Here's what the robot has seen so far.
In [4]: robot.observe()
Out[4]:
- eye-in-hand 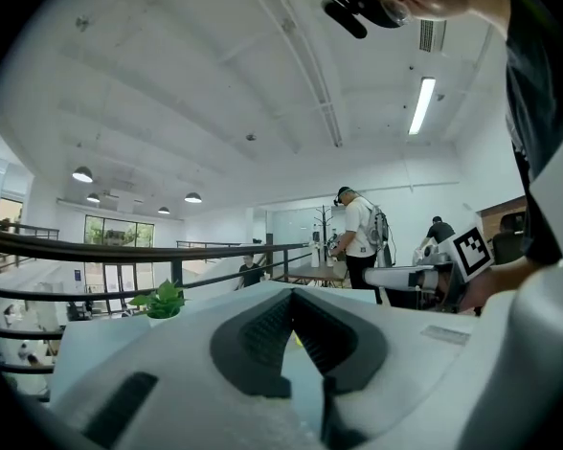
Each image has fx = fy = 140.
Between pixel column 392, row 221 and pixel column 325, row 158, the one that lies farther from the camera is pixel column 325, row 158.
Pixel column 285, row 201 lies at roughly 3.94 m from the camera.
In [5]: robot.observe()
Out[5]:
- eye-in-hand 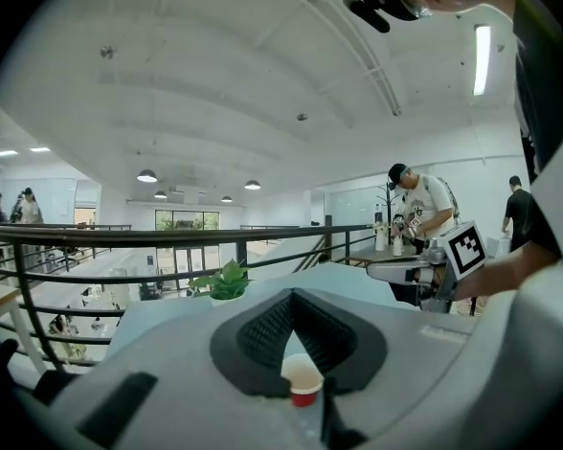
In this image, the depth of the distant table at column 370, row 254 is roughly 1.39 m.
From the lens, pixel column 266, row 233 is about 0.96 m away.
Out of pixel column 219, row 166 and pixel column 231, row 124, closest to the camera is pixel column 231, row 124.
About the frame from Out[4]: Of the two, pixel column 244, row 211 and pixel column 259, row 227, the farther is pixel column 259, row 227.
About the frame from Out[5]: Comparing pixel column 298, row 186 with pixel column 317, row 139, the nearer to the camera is pixel column 317, row 139.
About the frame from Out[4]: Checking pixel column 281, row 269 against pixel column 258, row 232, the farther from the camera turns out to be pixel column 258, row 232.
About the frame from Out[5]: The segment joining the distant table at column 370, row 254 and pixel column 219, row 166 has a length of 5.42 m.
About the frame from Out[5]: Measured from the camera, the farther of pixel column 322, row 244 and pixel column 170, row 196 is pixel column 170, row 196.
